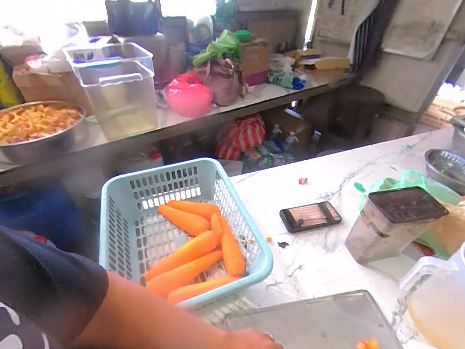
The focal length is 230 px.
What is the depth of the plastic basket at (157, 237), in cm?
55.8
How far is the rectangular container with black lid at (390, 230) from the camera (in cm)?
54.5
